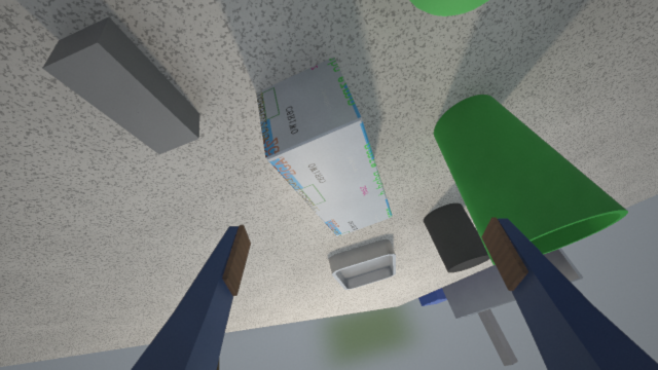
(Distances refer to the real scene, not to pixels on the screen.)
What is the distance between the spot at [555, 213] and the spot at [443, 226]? Around 0.192 m.
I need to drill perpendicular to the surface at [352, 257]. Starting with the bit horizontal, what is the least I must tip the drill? Around 0 degrees.
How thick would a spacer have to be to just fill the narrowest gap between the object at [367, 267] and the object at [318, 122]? Around 0.168 m.
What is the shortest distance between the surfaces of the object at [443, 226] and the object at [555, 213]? Around 0.116 m.
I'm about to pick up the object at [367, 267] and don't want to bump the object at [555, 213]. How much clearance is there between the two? Around 0.183 m.
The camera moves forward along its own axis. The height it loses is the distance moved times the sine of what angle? Around 33 degrees.
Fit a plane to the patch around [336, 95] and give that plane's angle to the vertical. Around 0 degrees.
